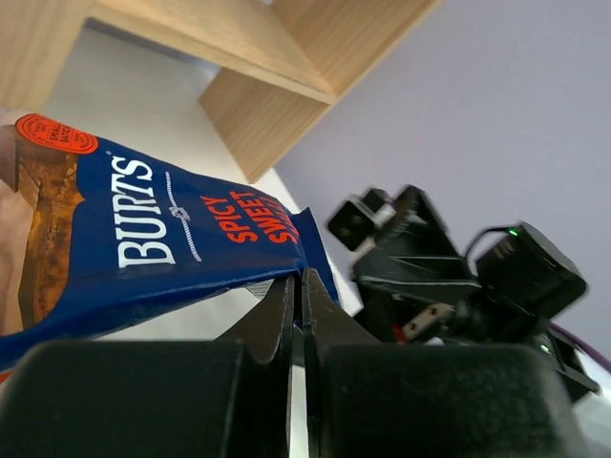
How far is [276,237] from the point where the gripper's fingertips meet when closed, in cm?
2.1

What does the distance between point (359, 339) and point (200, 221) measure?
0.090 meters

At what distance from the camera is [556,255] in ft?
0.928

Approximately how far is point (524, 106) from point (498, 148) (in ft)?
0.241

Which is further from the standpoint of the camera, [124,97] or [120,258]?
[124,97]

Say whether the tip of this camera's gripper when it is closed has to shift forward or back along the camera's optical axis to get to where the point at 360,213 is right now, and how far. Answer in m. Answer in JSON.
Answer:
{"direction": "forward", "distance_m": 0.187}

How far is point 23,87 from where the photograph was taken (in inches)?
11.07

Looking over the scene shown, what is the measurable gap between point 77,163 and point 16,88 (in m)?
0.217

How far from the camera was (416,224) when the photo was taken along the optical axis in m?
0.252

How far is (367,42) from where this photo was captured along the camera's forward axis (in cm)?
52.9

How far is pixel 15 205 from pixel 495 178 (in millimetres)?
663

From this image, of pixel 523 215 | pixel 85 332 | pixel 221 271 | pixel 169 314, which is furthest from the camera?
pixel 523 215

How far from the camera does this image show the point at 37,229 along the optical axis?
11.6 centimetres

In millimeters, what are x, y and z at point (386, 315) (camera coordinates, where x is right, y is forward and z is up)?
(58, 273, -61)

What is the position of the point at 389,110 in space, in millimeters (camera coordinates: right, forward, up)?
(155, 702, 231)

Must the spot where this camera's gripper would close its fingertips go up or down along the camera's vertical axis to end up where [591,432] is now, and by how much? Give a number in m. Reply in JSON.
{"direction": "down", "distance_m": 0.151}

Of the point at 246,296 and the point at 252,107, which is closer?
the point at 246,296

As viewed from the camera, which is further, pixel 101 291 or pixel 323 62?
pixel 323 62

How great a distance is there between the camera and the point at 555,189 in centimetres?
58.9

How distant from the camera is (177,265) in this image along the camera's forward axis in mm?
124

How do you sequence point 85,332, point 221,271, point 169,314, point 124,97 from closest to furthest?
1. point 85,332
2. point 221,271
3. point 169,314
4. point 124,97

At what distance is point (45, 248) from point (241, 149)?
1.895 feet

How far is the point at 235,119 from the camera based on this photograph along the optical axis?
2.182 ft

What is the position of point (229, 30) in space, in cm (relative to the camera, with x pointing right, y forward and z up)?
(-8.3, 39.5, 21.7)

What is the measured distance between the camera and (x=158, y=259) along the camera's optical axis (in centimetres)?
12.4

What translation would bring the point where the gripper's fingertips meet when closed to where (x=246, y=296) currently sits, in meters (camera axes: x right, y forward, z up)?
(-0.078, 0.348, -0.066)

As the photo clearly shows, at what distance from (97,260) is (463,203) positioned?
64.6 cm
